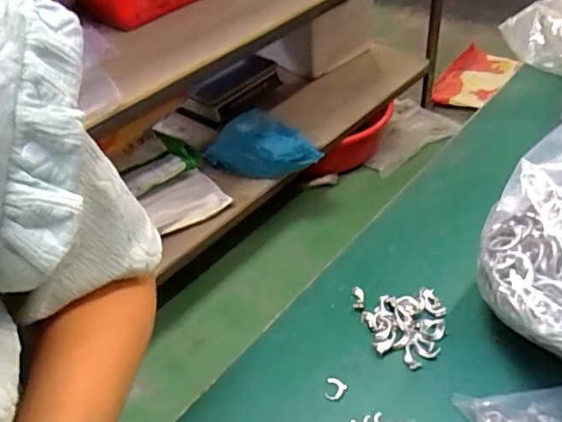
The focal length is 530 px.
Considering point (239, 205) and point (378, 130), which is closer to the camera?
point (239, 205)

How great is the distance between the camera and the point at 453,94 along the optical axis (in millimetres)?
1903

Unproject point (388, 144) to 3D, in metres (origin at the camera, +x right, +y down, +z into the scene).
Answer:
(0.344, -0.214, 1.725)

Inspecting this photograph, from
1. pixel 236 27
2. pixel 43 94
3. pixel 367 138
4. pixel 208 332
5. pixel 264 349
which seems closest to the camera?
pixel 43 94

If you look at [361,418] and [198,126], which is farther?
[198,126]

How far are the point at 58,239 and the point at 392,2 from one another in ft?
8.883

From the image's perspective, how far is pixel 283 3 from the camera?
1.212m

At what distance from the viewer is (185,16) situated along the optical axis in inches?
49.33

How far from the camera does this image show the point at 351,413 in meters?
0.329

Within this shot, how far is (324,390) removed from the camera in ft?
1.125

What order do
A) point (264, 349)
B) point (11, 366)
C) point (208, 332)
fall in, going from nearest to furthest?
1. point (11, 366)
2. point (264, 349)
3. point (208, 332)

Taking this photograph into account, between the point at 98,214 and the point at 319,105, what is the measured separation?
1353 millimetres

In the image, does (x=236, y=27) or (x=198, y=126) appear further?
(x=198, y=126)

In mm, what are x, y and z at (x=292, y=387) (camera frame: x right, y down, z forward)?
(7, 114, 345)

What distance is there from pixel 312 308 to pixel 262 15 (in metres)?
0.975

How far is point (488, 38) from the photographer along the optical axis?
2134mm

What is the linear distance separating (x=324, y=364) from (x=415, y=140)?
4.923ft

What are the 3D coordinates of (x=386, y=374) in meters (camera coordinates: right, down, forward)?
(0.069, 0.106, 0.350)

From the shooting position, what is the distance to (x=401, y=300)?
38.5cm

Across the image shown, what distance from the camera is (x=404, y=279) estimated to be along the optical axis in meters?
0.401

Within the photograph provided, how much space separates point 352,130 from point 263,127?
0.955 ft

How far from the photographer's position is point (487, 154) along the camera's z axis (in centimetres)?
51.5

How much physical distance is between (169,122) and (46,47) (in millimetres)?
1430
